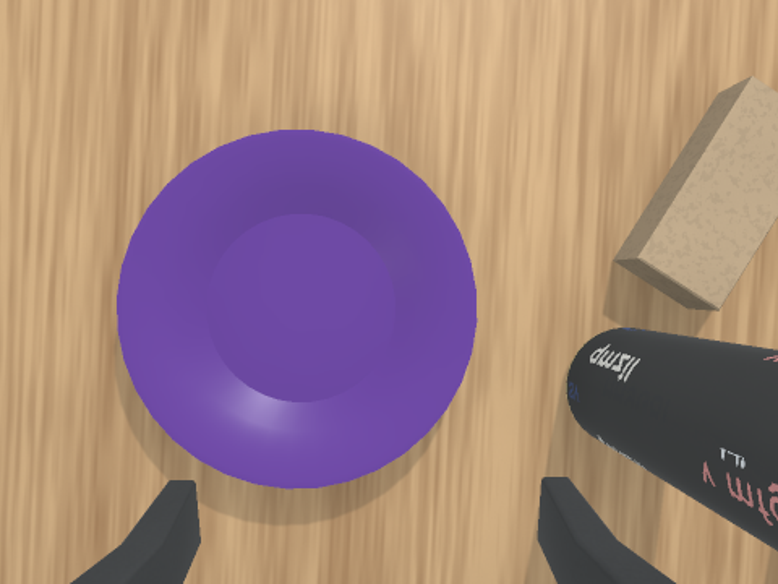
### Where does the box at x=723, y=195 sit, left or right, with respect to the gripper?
right

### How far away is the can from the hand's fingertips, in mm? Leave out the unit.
95

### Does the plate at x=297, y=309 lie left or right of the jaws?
left

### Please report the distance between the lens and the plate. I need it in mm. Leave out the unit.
249

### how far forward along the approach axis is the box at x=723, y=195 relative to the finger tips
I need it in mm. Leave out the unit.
123

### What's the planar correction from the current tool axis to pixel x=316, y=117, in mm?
left: 22, then up: 96

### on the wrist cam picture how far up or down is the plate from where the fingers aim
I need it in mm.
up: 14

